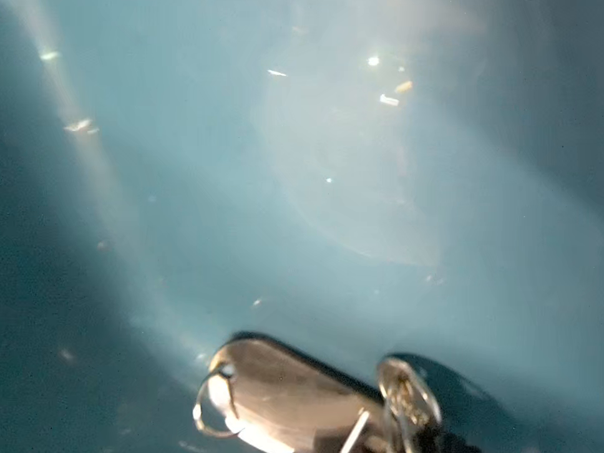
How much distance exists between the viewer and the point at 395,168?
6.2cm

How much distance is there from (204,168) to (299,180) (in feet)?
0.053

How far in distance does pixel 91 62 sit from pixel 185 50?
0.016 meters

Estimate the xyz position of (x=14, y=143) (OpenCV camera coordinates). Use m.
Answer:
(-0.043, -0.012, 0.081)

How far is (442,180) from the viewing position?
0.196 ft

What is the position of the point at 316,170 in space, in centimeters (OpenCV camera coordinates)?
(0.3, -0.8, 6.8)

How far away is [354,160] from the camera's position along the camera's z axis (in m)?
0.064

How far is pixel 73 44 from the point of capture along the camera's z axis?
7.1 centimetres

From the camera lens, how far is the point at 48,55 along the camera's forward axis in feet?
0.240

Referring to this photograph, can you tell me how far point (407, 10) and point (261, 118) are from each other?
0.026m

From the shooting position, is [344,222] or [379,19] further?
[344,222]

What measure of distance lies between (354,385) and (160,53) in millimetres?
79

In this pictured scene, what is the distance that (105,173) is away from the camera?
85 millimetres

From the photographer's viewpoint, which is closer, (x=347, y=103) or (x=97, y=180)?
(x=347, y=103)

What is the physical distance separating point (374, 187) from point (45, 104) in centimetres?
5.2

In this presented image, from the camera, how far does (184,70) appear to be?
66mm

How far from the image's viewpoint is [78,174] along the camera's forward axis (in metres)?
0.086

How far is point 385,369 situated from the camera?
0.095 metres

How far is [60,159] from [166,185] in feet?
0.056

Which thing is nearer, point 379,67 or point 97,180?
point 379,67

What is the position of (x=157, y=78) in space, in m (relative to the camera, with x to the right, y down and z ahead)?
(-0.019, -0.020, 0.069)
